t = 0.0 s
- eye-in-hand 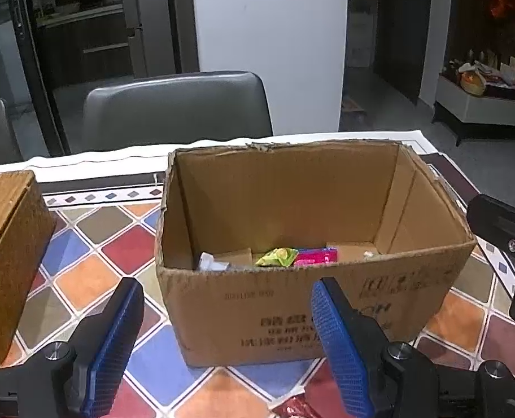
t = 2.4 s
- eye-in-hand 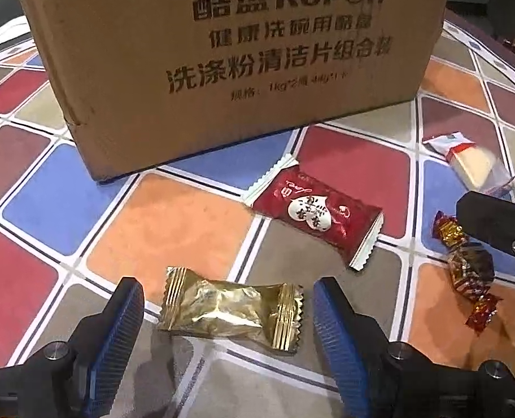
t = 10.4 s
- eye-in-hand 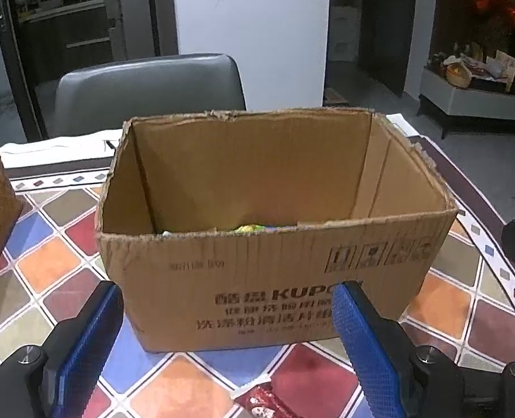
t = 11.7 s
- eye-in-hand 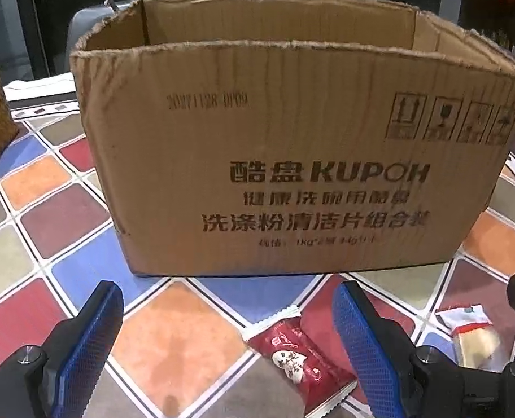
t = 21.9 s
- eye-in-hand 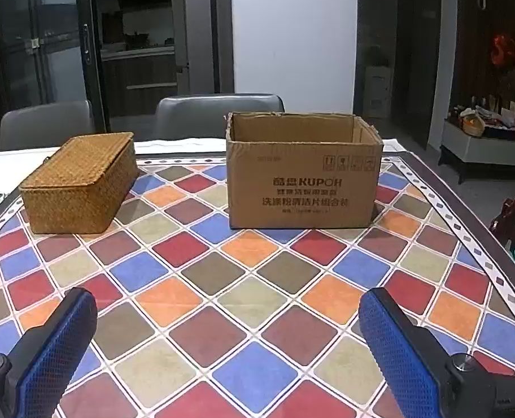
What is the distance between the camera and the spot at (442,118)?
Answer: 254.0 centimeters.
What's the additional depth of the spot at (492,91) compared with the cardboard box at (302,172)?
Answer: 177.4 centimeters.
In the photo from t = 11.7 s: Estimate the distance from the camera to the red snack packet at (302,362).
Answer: 16.3 centimeters.
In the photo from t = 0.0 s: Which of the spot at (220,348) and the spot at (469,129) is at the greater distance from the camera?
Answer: The spot at (469,129).
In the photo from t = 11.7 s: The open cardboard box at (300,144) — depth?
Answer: 15.1 centimeters.
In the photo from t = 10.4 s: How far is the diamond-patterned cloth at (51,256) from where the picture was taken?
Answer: 35.5 centimeters.
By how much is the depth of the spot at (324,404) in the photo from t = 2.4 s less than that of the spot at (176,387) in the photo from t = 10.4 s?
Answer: 13.6 centimeters.
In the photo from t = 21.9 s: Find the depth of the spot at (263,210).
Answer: 53.5 centimeters.
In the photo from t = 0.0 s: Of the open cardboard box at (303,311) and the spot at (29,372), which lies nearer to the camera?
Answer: The spot at (29,372).
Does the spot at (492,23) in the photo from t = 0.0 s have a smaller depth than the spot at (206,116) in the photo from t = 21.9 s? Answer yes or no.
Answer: No.
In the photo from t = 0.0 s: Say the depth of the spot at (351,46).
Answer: 314.2 centimeters.
